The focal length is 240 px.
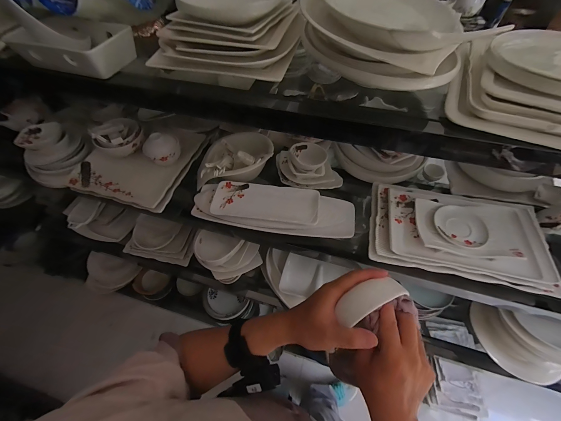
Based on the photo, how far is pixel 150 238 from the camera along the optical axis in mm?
1053

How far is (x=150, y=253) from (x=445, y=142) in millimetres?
1875

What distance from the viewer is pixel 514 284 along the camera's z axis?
55.3 centimetres

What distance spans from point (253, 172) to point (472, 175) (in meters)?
0.707

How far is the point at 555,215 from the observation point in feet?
2.114

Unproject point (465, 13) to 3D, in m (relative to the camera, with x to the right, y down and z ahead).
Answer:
(1.115, -1.191, 1.446)

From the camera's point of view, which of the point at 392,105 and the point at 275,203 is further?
the point at 392,105

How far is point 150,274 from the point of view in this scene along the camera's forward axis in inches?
58.47

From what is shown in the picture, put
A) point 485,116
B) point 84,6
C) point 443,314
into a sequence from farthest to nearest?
point 443,314, point 84,6, point 485,116

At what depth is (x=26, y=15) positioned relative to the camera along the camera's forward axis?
44.2 centimetres

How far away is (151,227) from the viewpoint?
3.486 feet

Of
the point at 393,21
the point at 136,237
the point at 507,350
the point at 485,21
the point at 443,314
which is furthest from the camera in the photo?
the point at 485,21

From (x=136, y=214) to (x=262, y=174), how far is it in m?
0.721

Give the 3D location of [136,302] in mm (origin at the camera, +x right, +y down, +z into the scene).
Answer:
(-1001, 640, 1662)

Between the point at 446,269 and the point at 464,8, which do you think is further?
the point at 464,8

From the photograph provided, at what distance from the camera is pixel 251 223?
698mm

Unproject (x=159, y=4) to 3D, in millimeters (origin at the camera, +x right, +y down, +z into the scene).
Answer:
(-314, -535, 622)

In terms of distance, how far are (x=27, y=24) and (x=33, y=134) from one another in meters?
0.544

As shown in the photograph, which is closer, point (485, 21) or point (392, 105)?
point (392, 105)

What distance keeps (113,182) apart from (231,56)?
57.5 cm

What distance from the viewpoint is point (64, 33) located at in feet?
1.848

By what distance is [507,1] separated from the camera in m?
1.456

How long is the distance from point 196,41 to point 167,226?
768 mm
